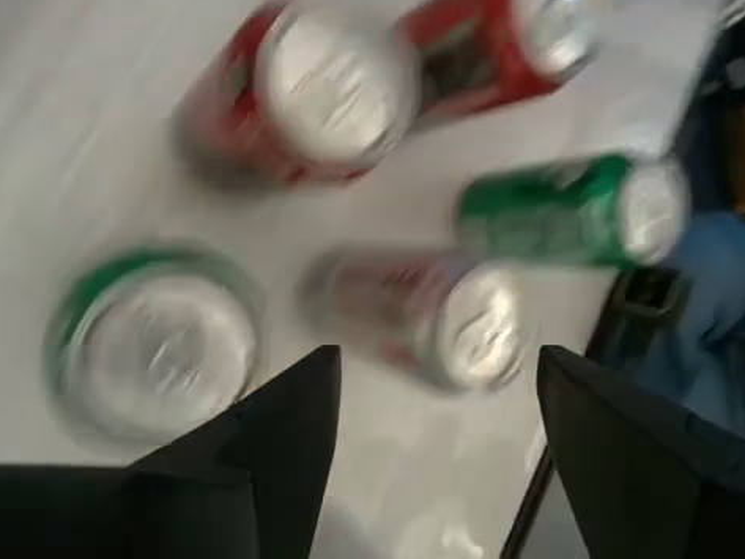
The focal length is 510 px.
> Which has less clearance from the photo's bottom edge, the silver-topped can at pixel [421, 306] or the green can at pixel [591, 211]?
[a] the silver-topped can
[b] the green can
a
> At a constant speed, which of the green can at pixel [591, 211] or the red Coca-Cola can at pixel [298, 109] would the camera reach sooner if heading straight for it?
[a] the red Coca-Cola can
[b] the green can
a
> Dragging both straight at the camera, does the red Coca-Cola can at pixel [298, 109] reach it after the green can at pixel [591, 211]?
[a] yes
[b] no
b
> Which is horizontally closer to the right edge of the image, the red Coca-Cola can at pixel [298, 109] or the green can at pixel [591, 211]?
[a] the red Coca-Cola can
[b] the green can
b
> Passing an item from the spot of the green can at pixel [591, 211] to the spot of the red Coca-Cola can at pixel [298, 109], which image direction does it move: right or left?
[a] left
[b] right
a
